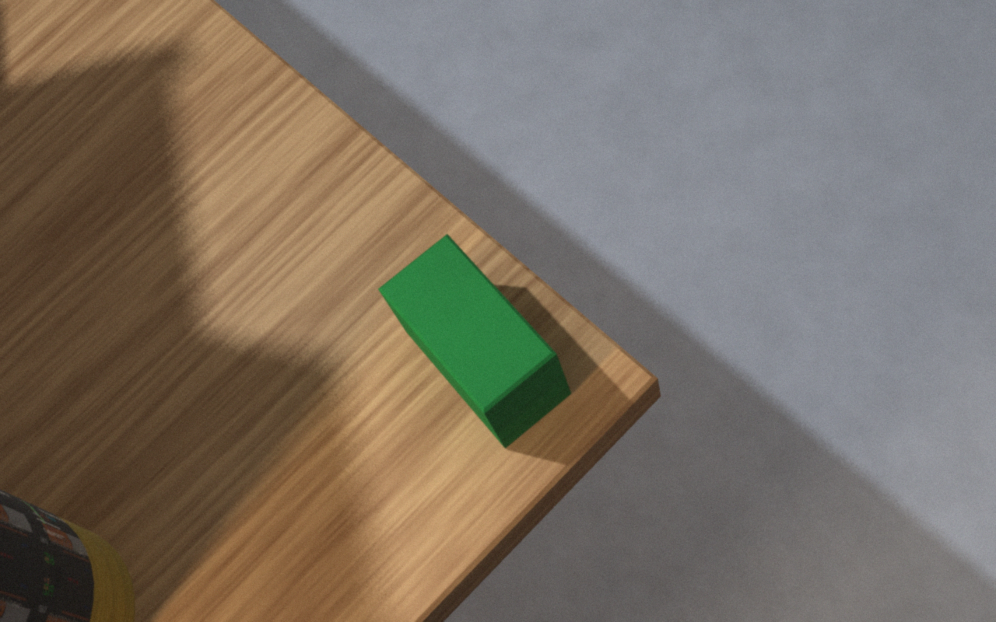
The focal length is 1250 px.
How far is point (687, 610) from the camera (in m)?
1.347
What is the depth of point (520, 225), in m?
1.559
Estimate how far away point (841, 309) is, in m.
1.446
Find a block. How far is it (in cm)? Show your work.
Position in the image: (477, 340)
Edge pixels: (412, 261), (543, 416)
Size in pixels = sqrt((543 - 412)^2 + (416 - 261)^2) = 203 px
Physical size ≈ 9.0 cm
Depth = focal length * physical size / size in pixels = 1250 * 9.0 / 203 = 55.4 cm
